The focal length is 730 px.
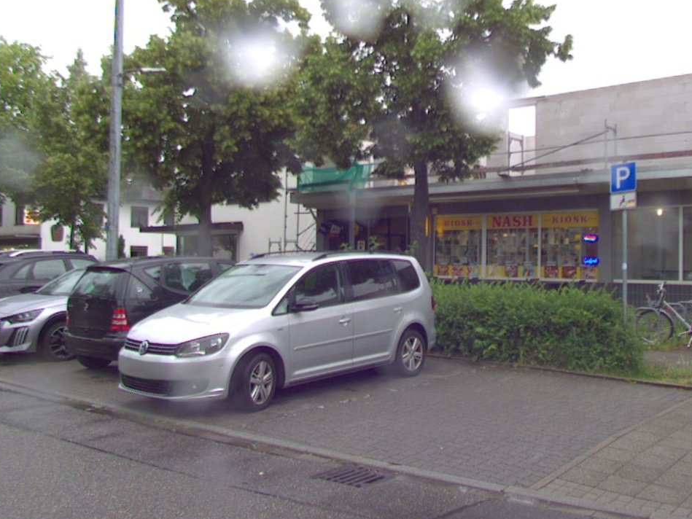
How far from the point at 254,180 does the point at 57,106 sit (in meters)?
9.92

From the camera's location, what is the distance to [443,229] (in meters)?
24.7

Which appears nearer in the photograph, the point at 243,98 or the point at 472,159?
the point at 472,159

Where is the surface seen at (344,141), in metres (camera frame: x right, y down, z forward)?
(-0.01, -2.95, 18.71)

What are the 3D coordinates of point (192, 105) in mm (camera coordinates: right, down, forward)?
(-5024, -4961, 24244)

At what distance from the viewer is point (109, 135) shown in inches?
892

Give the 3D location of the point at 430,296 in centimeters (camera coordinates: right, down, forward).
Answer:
(117, 49, 991)

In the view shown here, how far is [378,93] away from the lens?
623 inches

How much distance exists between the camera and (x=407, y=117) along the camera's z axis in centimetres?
2003

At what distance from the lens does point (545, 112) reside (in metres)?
21.6

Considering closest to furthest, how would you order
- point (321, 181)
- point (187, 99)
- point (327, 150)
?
1. point (327, 150)
2. point (187, 99)
3. point (321, 181)

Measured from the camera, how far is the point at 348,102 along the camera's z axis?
15662mm

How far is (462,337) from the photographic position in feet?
36.1

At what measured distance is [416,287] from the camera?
9837mm

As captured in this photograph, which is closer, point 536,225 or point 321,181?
point 536,225

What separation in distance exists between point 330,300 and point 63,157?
22773 mm

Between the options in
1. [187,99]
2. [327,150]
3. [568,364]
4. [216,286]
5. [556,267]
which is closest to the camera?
[216,286]

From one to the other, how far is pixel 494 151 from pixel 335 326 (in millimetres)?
8595

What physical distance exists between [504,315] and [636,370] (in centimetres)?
193

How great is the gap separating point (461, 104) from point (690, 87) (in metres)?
7.66

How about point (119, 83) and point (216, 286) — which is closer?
point (216, 286)

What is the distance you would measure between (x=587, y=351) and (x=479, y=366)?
1574 mm

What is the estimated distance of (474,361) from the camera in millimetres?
10676
